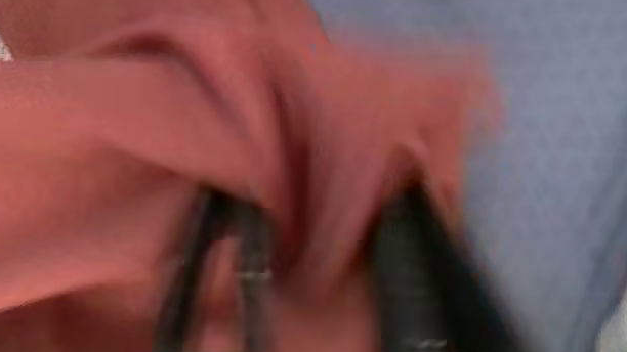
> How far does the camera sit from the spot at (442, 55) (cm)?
Estimated at 21.8 cm.
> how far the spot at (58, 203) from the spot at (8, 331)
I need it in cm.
It's about 5.0 cm.
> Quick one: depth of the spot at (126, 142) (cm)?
The depth is 15.2 cm.
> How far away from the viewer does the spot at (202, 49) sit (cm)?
Roughly 14.9 cm from the viewpoint.
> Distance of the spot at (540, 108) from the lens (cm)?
Roughly 21.8 cm.
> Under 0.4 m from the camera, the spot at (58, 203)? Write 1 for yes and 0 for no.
1
